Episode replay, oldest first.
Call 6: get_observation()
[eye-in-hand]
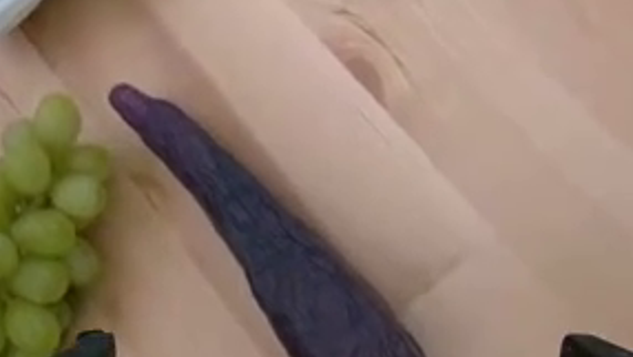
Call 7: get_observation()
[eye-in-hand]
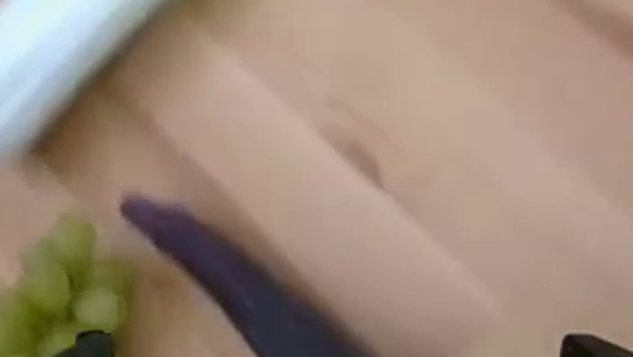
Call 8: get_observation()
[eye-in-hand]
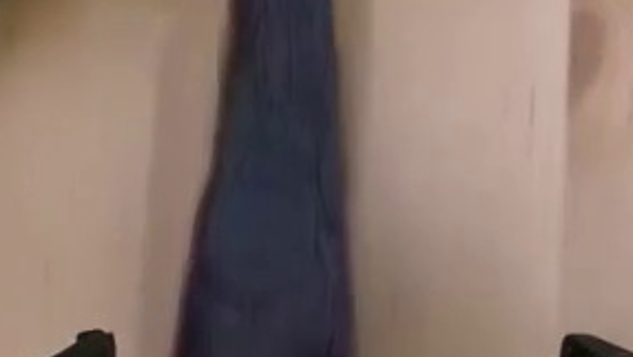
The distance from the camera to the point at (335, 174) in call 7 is 27.3 centimetres.
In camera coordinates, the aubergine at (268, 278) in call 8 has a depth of 12.7 centimetres.
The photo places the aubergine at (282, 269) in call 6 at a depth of 23.0 centimetres.
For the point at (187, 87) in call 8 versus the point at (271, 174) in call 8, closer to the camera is the point at (271, 174) in call 8.
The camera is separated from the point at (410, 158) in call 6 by 25.4 centimetres.
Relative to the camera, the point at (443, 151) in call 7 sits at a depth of 25.9 centimetres.
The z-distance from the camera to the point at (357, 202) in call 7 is 26.8 centimetres.
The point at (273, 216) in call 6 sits 24.1 centimetres from the camera.
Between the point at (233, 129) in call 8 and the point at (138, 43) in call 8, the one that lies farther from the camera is the point at (138, 43) in call 8.
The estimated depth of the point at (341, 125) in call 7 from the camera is 27.5 centimetres.
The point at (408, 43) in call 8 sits 16.4 centimetres from the camera.
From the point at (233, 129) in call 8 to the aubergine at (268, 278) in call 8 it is 3.1 centimetres.
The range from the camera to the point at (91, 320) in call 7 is 27.0 centimetres.
